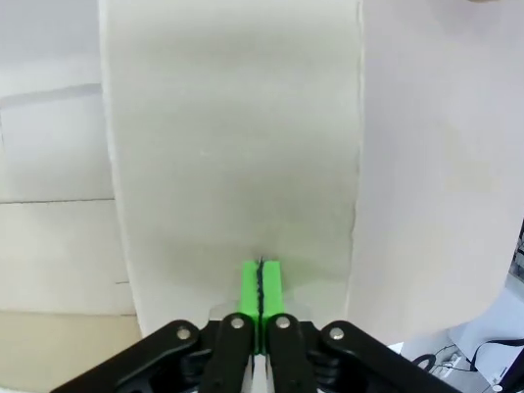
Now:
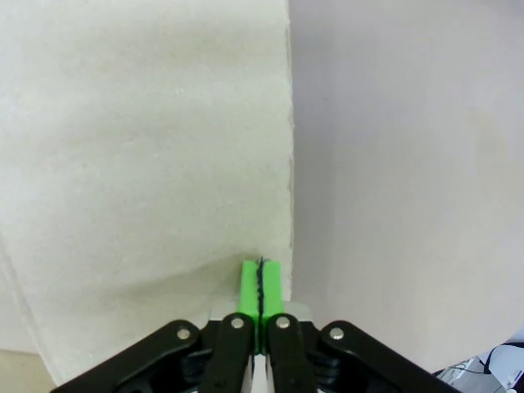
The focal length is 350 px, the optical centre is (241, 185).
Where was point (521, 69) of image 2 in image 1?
[480, 86]
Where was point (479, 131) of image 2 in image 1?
[442, 135]
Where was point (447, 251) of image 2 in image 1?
[418, 228]
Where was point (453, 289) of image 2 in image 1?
[426, 261]
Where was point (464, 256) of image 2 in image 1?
[434, 233]
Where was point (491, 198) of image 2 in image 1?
[454, 187]
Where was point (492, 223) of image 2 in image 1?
[456, 208]
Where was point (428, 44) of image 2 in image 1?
[402, 70]
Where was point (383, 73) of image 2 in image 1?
[367, 91]
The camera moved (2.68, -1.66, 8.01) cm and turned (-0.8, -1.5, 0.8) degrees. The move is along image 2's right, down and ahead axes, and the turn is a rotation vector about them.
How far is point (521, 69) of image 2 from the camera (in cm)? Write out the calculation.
Match in image 1: (480, 86)
Lens distortion: too large to triangulate
Depth by eye ≈ 21.2 cm
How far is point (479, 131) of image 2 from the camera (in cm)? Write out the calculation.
Match in image 1: (442, 135)
Lens distortion: too large to triangulate
Depth by eye ≈ 22.4 cm
